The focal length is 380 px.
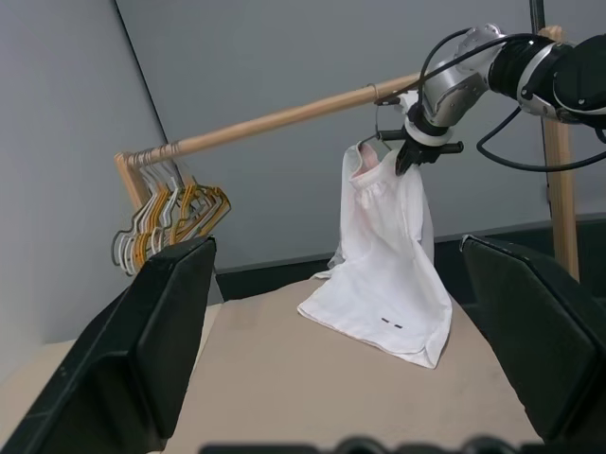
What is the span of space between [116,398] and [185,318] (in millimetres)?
20

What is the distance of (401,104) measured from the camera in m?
0.520

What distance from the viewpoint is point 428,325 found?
49.8 centimetres

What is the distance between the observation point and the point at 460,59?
0.404 m

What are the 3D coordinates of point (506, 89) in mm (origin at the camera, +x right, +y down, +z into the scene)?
(211, -143, 382)

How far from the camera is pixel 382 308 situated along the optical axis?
0.573 m

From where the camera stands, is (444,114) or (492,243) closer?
(492,243)

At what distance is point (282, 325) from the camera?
60.7 cm

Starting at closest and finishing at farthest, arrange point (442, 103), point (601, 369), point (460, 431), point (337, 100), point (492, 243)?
point (601, 369) < point (492, 243) < point (460, 431) < point (442, 103) < point (337, 100)

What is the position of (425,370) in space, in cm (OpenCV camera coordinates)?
(14.1, 16.6, 42.4)

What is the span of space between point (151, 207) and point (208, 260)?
671 millimetres

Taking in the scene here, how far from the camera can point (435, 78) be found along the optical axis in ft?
1.439

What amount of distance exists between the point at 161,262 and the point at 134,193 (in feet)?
2.364

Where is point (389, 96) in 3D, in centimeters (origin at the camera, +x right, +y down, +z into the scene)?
(12.4, -18.6, 52.9)

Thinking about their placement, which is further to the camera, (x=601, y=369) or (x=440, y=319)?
(x=440, y=319)

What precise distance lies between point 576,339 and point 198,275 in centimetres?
7.6

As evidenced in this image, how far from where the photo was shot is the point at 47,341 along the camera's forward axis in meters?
0.760

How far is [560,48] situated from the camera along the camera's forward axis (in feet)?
1.103

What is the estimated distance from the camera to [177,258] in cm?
8.0

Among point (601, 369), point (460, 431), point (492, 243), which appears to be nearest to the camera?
point (601, 369)

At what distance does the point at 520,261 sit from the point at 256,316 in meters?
0.613
